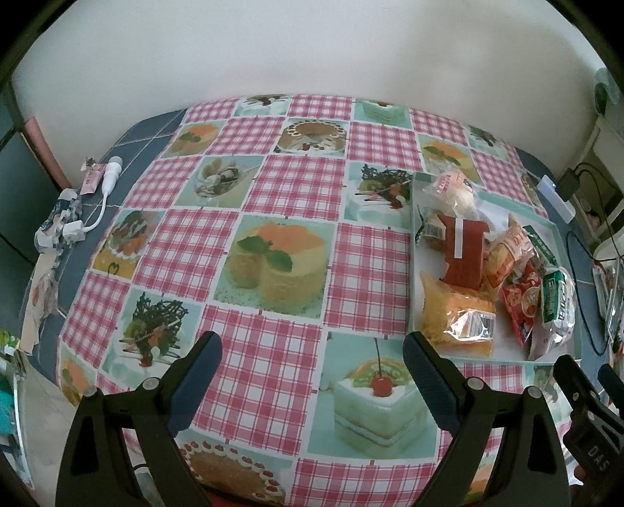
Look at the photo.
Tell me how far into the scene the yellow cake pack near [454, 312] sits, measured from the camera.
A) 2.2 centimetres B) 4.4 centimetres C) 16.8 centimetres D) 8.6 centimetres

C

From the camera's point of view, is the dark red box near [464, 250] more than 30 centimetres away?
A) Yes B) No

B

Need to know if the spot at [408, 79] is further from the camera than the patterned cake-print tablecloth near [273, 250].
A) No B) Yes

B

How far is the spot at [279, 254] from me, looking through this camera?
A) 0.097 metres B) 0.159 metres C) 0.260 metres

C

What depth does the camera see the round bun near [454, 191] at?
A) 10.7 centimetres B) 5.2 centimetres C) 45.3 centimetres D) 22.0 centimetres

D

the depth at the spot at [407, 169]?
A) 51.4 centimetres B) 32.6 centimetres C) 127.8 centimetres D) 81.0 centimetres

B

